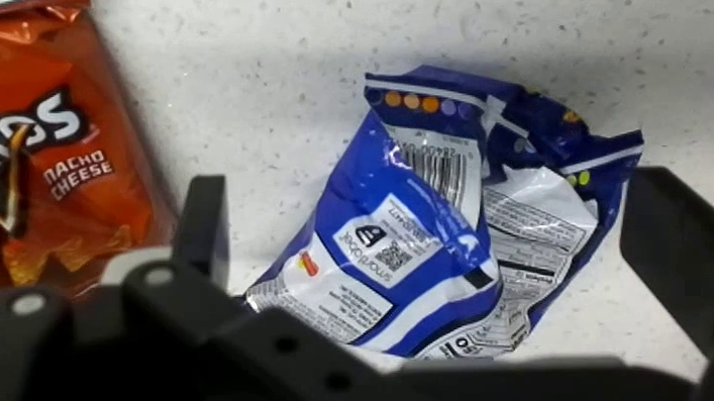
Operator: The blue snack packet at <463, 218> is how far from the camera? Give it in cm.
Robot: Estimated at 24 centimetres.
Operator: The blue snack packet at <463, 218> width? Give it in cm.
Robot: Close to 10 centimetres.
